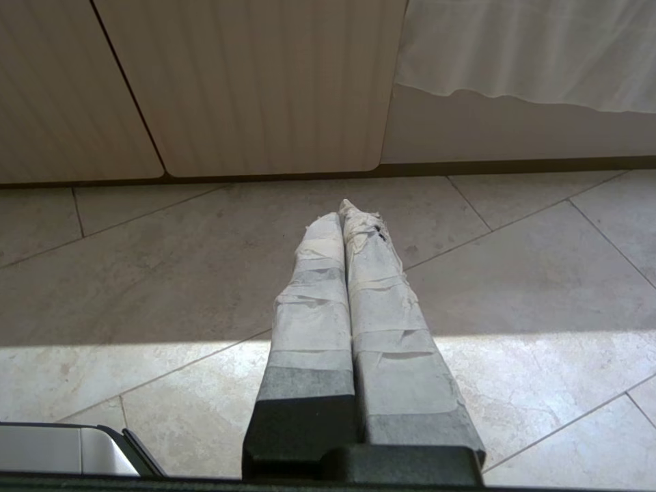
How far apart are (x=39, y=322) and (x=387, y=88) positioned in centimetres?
72.4

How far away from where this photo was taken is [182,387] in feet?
2.305

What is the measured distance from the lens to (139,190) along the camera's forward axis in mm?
915

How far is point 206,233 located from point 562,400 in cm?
68.2

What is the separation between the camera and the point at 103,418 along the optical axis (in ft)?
2.216

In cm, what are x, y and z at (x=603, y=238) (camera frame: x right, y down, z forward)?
(52.8, -1.5, 86.6)

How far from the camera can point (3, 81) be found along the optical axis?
65.8 cm

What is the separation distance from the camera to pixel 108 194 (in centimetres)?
90.9

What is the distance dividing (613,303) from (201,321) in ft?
2.379

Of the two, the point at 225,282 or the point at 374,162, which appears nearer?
the point at 225,282

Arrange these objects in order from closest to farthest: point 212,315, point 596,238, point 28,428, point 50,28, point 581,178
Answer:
point 28,428 → point 50,28 → point 212,315 → point 596,238 → point 581,178

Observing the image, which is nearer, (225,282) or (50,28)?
(50,28)

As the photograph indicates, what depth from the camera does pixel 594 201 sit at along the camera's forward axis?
2.988 feet

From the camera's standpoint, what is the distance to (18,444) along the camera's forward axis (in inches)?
16.61

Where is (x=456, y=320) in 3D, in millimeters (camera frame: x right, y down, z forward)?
(221, 129, 770)

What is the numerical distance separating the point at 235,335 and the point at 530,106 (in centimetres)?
64.5

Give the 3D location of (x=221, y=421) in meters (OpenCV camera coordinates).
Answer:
(-0.165, 0.273, 0.675)

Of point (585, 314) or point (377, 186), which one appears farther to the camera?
point (377, 186)

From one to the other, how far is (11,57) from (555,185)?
99.5 centimetres

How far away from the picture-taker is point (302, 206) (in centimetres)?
89.9

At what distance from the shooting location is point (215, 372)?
2.353 feet

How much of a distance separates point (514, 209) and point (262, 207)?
50.5 centimetres

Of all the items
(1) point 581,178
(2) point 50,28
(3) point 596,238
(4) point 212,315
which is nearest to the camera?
(2) point 50,28
